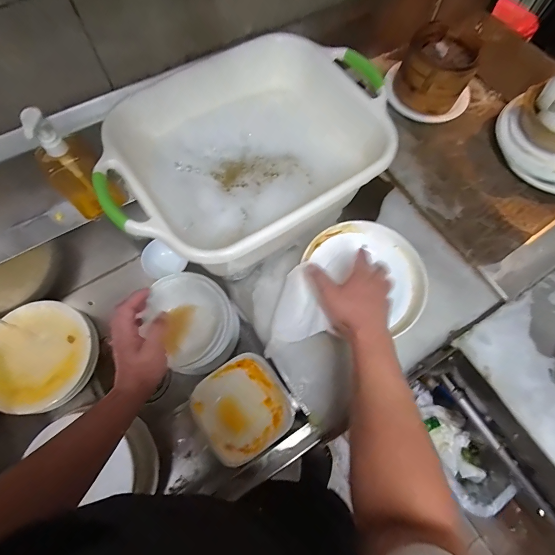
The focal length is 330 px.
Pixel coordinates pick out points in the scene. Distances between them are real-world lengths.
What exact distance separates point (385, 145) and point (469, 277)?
1.017 feet

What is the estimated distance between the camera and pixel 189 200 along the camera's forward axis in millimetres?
569

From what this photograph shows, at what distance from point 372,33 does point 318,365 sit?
2.456ft

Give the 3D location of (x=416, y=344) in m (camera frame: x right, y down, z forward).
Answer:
(0.249, 0.119, 0.587)

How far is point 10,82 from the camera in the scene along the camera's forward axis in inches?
18.39

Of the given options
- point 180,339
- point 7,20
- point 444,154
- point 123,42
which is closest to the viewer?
point 7,20

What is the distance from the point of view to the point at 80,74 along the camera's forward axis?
513 mm

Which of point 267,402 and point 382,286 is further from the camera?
point 267,402

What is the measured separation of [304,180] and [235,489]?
51.7 cm

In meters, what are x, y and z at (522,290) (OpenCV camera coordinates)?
(0.461, 0.025, 0.618)

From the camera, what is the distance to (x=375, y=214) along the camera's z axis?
0.687 meters

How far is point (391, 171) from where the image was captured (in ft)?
2.299

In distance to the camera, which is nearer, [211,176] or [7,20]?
[7,20]

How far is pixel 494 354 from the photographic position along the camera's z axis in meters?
0.571

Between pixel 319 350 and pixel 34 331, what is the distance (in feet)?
2.035

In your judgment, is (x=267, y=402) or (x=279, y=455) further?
(x=267, y=402)

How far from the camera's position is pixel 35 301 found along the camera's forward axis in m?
0.749

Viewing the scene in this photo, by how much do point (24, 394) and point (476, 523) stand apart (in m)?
1.645

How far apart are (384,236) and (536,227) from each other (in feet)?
1.068

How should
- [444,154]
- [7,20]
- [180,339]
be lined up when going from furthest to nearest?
1. [444,154]
2. [180,339]
3. [7,20]

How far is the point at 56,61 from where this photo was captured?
477 millimetres

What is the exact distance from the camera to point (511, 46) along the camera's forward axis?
0.844 m

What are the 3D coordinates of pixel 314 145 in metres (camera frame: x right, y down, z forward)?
(0.066, -0.235, 0.587)
